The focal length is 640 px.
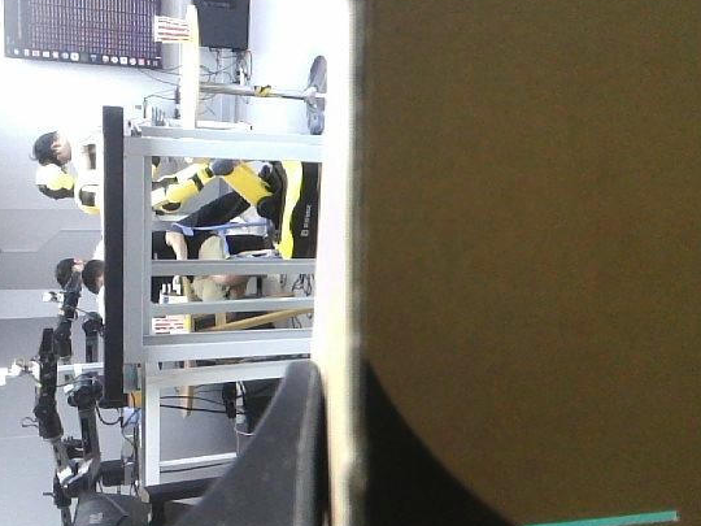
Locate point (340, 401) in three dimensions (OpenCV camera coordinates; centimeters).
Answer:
(-0.2, 2.1, 9.7)

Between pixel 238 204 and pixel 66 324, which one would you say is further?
pixel 238 204

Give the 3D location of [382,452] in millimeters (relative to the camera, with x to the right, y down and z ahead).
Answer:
(4, 25, 85)

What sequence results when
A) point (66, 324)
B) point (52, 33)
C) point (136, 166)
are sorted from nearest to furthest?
point (136, 166) < point (66, 324) < point (52, 33)

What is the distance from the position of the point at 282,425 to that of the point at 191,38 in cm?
271.1

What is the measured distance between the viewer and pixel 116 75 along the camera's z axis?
444.1 cm

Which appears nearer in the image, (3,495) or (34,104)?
(3,495)

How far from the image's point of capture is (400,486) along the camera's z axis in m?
0.077

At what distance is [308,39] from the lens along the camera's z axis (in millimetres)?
3572

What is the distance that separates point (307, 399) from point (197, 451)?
2.395 metres

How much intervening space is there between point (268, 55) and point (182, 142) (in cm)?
293.6

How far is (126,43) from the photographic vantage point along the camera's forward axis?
4.346 metres

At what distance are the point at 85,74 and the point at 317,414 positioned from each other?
15.842 feet

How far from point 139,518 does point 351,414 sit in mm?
1530

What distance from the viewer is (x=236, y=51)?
448.7cm

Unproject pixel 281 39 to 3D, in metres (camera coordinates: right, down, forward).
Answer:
(-0.437, -1.408, 3.985)

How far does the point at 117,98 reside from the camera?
4492 mm

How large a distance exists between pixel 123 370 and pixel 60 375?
0.403 metres

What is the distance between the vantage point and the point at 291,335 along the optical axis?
187.3 centimetres

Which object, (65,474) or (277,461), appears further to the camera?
(65,474)

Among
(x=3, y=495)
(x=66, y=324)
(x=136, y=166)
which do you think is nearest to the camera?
(x=136, y=166)

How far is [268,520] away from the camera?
2.76 inches

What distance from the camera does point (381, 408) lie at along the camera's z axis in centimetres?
9.7
